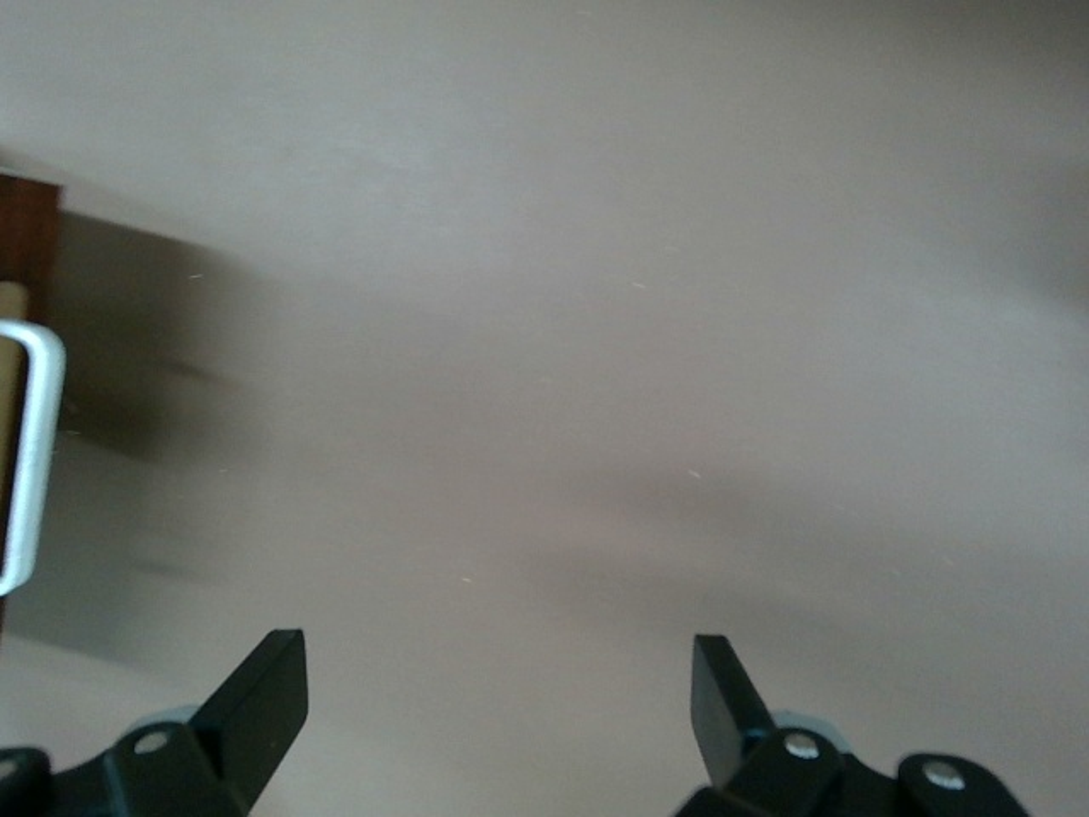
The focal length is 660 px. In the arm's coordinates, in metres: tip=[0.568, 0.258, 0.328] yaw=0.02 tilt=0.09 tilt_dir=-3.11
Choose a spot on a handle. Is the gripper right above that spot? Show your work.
Handle: pixel (43, 348)
Going straight down, the gripper lands at: (570, 438)
Error right in the image ≈ -0.287 m
Error up in the image ≈ 0.075 m
Image right, in the arm's axes = (cos(yaw), sin(yaw)) = (cos(0.02), sin(0.02)) = (1.000, 0.020)
Image up, in the arm's axes = (-sin(yaw), cos(yaw)) = (-0.020, 1.000)
Move = error right × image right + error up × image up = -0.287 × (1.000, 0.020) + 0.075 × (-0.020, 1.000) = (-0.288, 0.069) m
Target = tip + move = (0.568, 0.258) + (-0.288, 0.069) = (0.280, 0.327) m
Distance to move = √((-0.288)² + 0.069²) = 0.296 m
Lined up (within 0.02 m)? 0.296 ≥ 0.02, so no
